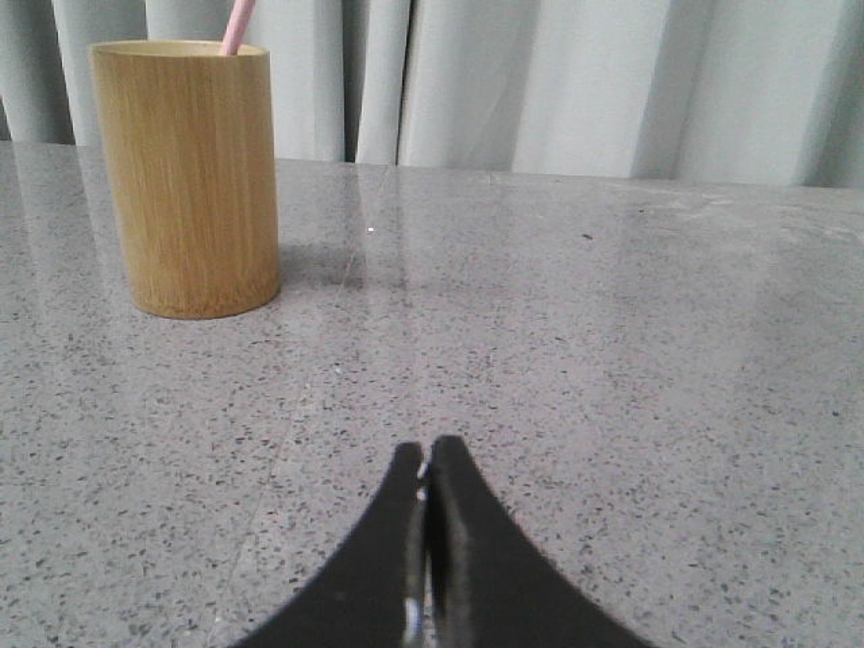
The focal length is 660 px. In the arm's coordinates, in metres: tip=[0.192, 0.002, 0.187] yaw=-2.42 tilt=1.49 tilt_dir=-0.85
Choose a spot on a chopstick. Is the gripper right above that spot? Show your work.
Chopstick: at (239, 24)
Spot straight below the gripper: below the image
Gap right in the image: about -0.085 m
Gap up in the image: about 0.228 m
Image right, in the arm's axes = (cos(yaw), sin(yaw)) = (cos(-2.42), sin(-2.42)) = (-0.751, -0.661)
Image up, in the arm's axes = (-sin(yaw), cos(yaw)) = (0.661, -0.751)
Move = gap right * image right + gap up * image up = -0.085 * (-0.751, -0.661) + 0.228 * (0.661, -0.751) = (0.215, -0.115) m
Goal = tip + move = (0.192, 0.002) + (0.215, -0.115) = (0.407, -0.113) m
Length of the move = sqrt(0.215^2 + (-0.115)^2) = 0.244 m
Lined up (within 0.02 m)? 0.244 >= 0.02, so no
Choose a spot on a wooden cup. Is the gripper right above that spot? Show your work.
Wooden cup: at (191, 177)
Spot straight below the gripper: below the image
Gap right in the image: about -0.113 m
Gap up in the image: about 0.214 m
Image right, in the arm's axes = (cos(yaw), sin(yaw)) = (cos(-2.42), sin(-2.42)) = (-0.751, -0.661)
Image up, in the arm's axes = (-sin(yaw), cos(yaw)) = (0.661, -0.751)
Move = gap right * image right + gap up * image up = -0.113 * (-0.751, -0.661) + 0.214 * (0.661, -0.751) = (0.226, -0.086) m
Goal = tip + move = (0.192, 0.002) + (0.226, -0.086) = (0.418, -0.084) m
Length of the move = sqrt(0.226^2 + (-0.086)^2) = 0.242 m
Lined up (within 0.02 m)? 0.242 >= 0.02, so no
